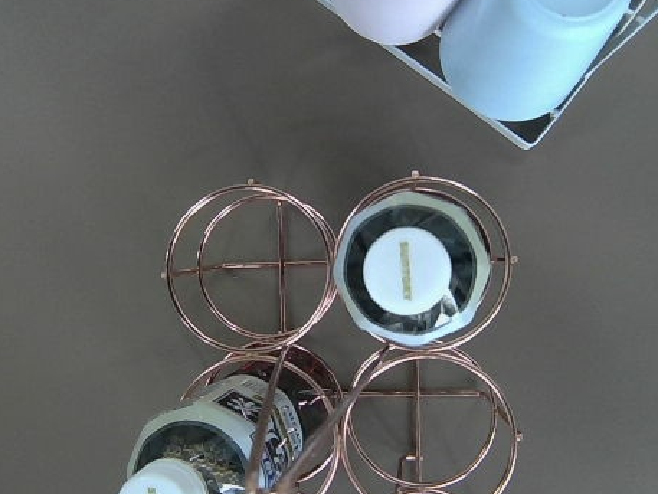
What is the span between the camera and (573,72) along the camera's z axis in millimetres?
335

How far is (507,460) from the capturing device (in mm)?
445

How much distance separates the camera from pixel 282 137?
1.487ft

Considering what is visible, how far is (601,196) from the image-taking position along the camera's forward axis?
0.440m

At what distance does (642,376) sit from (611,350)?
1.03 inches

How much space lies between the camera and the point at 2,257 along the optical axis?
46.6 centimetres

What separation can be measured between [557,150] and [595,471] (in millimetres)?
212

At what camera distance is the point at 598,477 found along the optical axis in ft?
1.445

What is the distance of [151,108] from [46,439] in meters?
0.243

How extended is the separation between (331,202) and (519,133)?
129 millimetres

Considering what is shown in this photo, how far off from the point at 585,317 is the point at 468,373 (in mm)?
84

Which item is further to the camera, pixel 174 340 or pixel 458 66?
pixel 174 340

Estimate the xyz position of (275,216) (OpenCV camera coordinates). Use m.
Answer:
(-0.036, -0.021, 0.455)

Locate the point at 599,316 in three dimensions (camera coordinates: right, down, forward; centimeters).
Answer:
(17.6, 4.5, 44.0)

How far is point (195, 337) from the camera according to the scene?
45.9 cm

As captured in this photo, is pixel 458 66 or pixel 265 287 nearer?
pixel 458 66

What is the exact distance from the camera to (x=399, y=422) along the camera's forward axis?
44.9 centimetres

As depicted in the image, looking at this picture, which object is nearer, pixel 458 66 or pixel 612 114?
pixel 458 66

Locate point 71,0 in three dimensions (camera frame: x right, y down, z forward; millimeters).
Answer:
(-178, -170, 461)

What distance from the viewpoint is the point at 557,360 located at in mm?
442

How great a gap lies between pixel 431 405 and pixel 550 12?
0.261m
